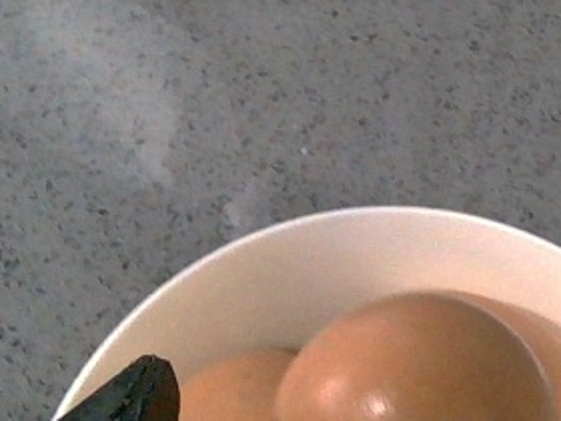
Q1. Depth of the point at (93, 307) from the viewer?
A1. Depth: 0.209 m.

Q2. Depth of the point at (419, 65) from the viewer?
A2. Depth: 0.259 m.

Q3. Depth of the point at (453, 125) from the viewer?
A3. Depth: 0.240 m.

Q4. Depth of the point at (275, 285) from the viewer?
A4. Depth: 0.158 m.

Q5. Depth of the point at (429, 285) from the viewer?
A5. Depth: 0.156 m.

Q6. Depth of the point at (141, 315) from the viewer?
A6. Depth: 0.147 m.

